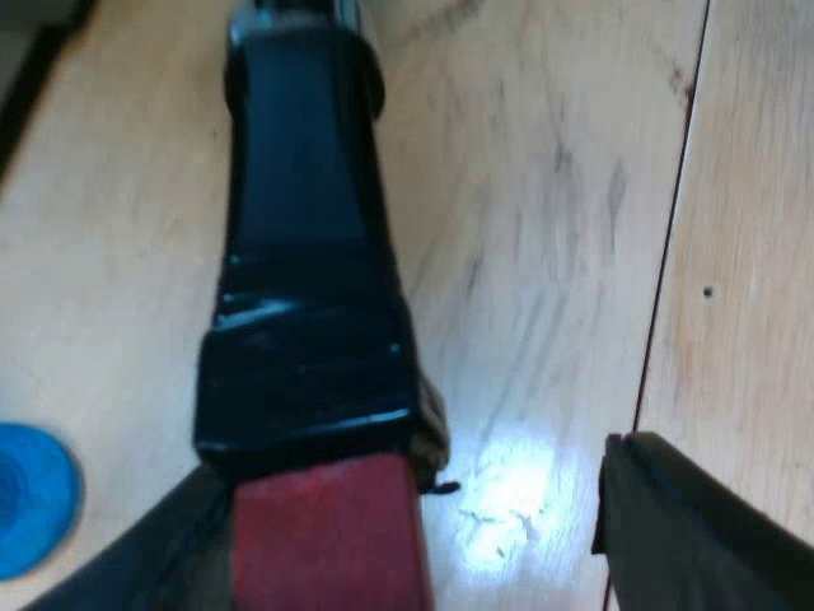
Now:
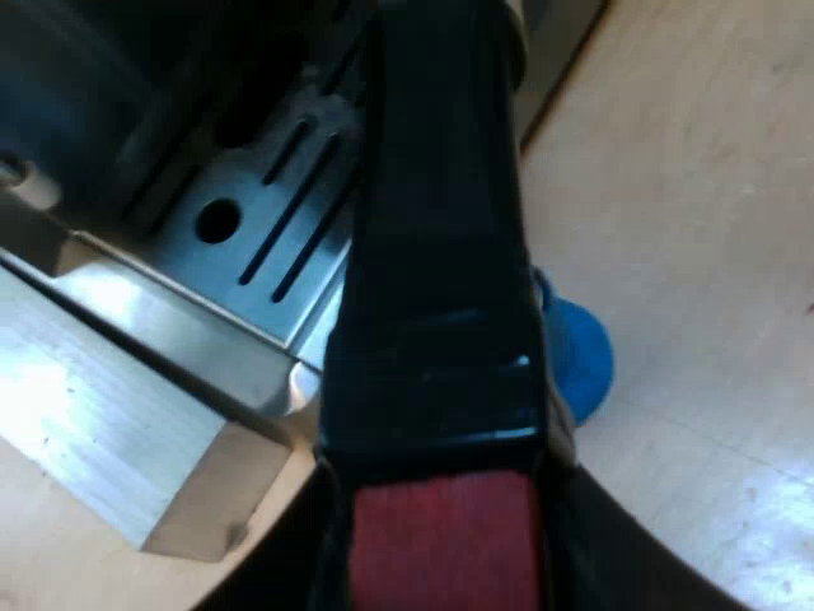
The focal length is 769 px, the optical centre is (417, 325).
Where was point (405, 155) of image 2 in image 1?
moved
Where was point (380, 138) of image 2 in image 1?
moved
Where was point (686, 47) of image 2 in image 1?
[119, 121]
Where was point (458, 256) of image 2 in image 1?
moved
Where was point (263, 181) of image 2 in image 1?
out of view
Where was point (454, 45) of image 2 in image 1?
moved
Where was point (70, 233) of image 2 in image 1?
out of view
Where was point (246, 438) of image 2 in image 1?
out of view
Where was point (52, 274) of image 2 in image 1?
out of view
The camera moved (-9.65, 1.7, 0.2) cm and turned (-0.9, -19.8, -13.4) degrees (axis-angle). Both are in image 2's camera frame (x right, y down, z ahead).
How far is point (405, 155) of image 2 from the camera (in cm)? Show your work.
In image 1: it moved, so can't triangulate
Estimated depth ≈ 10.2 cm
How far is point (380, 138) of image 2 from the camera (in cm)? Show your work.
In image 1: it moved, so can't triangulate
Estimated depth ≈ 10.5 cm
